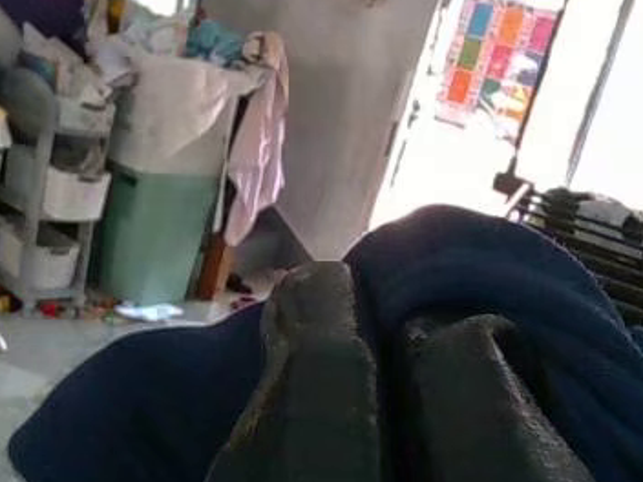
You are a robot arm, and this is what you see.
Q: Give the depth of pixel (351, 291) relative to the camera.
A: 0.09 m
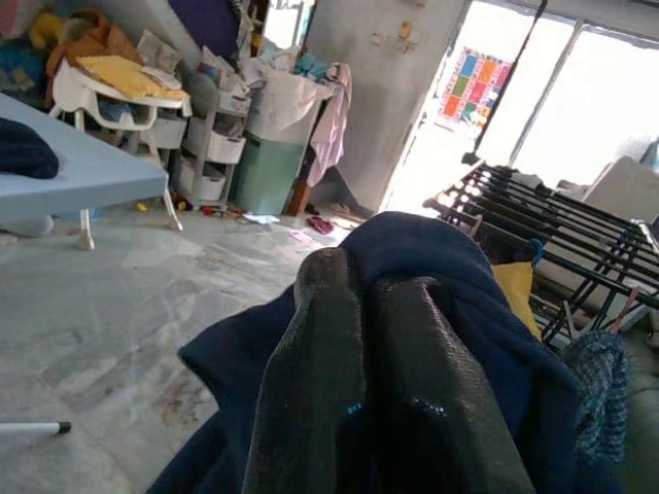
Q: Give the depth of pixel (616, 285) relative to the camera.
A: 0.80 m
